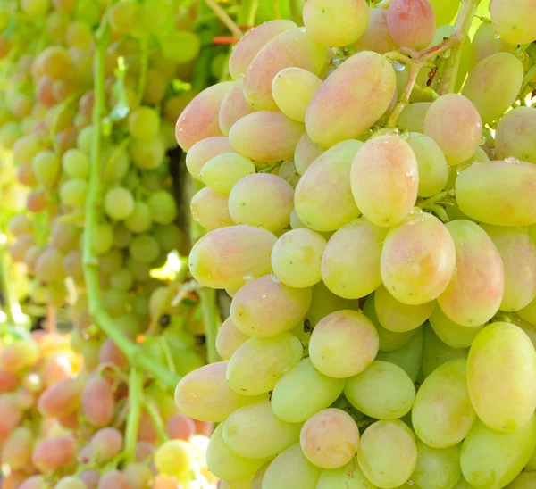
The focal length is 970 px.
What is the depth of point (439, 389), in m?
0.301
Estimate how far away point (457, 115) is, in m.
0.300
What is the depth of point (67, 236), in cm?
60.0
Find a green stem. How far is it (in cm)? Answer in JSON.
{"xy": [133, 413], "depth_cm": 51.7}
